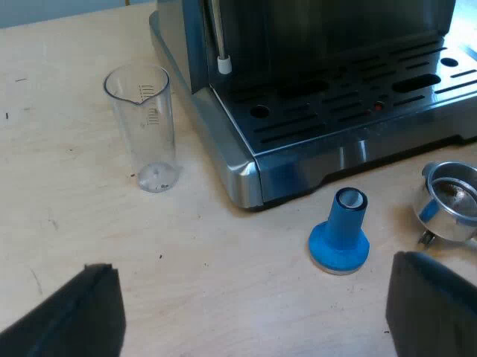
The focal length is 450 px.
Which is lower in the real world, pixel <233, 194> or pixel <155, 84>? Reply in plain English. The one that's lower is pixel <233, 194>.
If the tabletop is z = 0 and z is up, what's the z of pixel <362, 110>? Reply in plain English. Measured up from the tabletop, pixel <362, 110> is at 56 mm.
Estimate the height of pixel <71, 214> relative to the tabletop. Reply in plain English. Relative to the tabletop, the height of pixel <71, 214> is 0 mm.
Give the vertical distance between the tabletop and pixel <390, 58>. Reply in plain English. Measured up from the tabletop, pixel <390, 58> is at 56 mm.
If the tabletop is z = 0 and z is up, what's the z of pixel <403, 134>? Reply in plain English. Measured up from the tabletop, pixel <403, 134> is at 44 mm.
